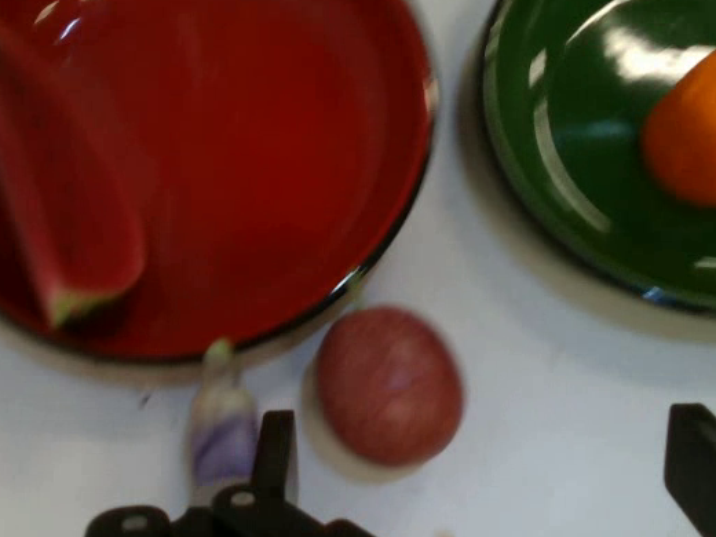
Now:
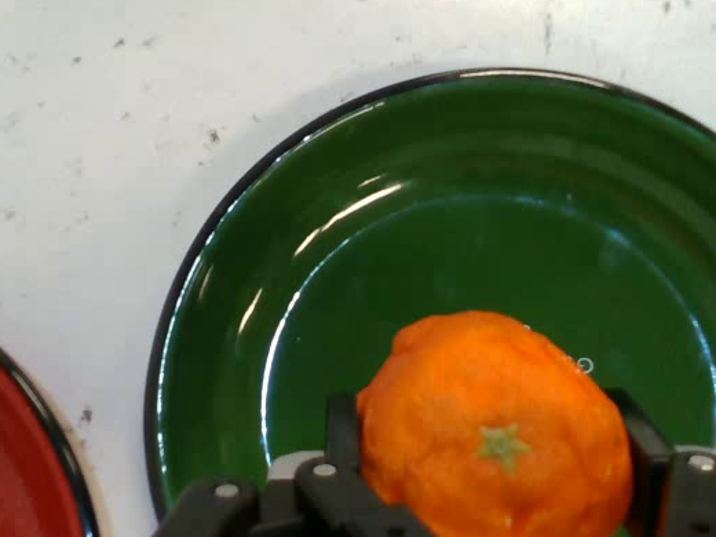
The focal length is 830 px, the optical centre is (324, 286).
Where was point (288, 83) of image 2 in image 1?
out of view
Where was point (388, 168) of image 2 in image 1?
out of view
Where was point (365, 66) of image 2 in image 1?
out of view
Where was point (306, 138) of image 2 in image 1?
out of view
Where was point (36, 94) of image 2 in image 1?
out of view
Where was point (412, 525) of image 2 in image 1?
on the gripper
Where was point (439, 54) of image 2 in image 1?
out of view
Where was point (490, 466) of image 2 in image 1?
out of view
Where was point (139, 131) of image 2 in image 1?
out of view
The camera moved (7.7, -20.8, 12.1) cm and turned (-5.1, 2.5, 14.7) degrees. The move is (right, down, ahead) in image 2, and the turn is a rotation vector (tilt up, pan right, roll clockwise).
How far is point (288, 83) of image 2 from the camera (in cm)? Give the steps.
Match in image 1: out of view, so can't triangulate
Estimated depth ~ 32.3 cm
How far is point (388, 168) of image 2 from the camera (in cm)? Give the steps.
Match in image 1: out of view, so can't triangulate
Estimated depth ~ 30.3 cm
